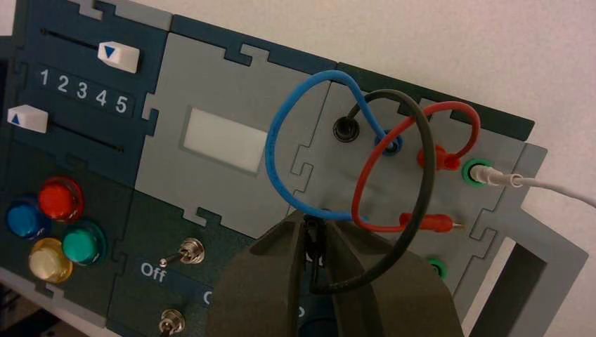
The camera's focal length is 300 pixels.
**Question:** Distance of the spot at pixel [14, 71] from the lens? Measure in mm.
**Answer:** It's about 194 mm away.

**Question:** Which one is closer to the lens, the spot at pixel [496, 243] or the spot at pixel [458, 32], in this image?
**Answer:** The spot at pixel [496, 243], by the look of it.

**Question:** What's the camera depth reading for the spot at pixel [478, 170]? Measure in mm.
**Answer:** The depth is 138 mm.

**Question:** What depth would a depth sensor at the camera report for the spot at pixel [180, 164]? Measure in mm.
**Answer:** Somewhere near 180 mm.

**Question:** Give me the depth of the spot at pixel [285, 209]. Measure in mm.
**Answer:** Close to 171 mm.

